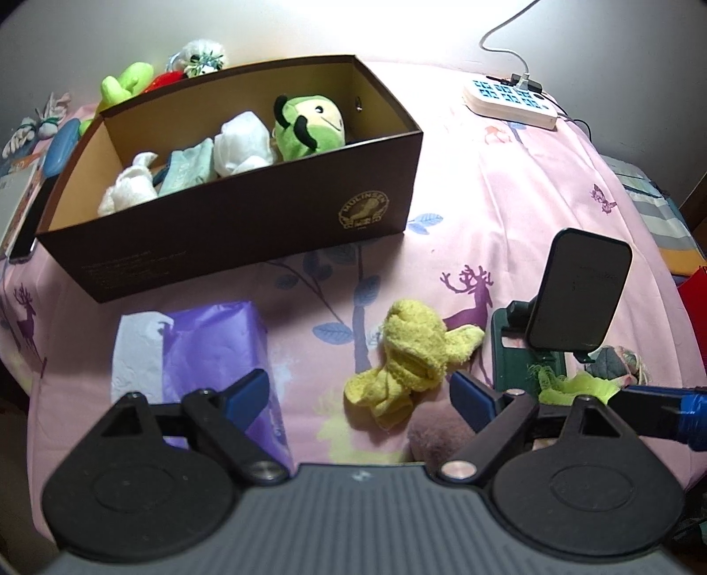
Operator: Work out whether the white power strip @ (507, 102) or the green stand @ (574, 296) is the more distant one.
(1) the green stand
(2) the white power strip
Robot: 2
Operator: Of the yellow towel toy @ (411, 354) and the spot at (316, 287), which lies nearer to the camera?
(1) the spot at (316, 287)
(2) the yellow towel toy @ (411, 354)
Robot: 2
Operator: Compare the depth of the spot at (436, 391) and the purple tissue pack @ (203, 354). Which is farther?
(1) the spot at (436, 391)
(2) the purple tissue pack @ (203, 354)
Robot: 1
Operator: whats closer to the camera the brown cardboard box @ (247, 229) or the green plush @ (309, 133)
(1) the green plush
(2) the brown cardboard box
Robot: 2
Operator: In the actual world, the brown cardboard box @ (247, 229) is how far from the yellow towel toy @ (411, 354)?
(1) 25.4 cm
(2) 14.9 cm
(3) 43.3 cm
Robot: 2
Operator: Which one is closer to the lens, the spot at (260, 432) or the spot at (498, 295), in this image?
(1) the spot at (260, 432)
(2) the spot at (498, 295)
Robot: 1
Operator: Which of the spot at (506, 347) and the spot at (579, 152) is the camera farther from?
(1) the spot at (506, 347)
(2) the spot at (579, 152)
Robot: 2
